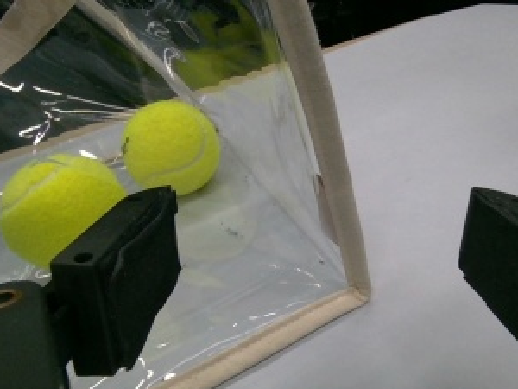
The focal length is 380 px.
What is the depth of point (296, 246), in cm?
21.7
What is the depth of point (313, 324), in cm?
17.1
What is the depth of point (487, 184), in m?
0.237
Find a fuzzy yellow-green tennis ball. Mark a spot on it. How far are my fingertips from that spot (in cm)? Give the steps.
Where the fingertips would meet: at (326, 214), depth: about 11.2 cm
Fuzzy yellow-green tennis ball: at (63, 191), depth: about 20.5 cm
Forward = object depth - fingertip depth = 20.5 - 11.2 = 9.3 cm
Right of the fingertips: about -13.7 cm
Down from the fingertips: about -1.1 cm
Distance = sqrt(forward^2 + right^2 + down^2) = sqrt(9.3^2 + (-13.7)^2 + (-1.1)^2) = 16.6 cm
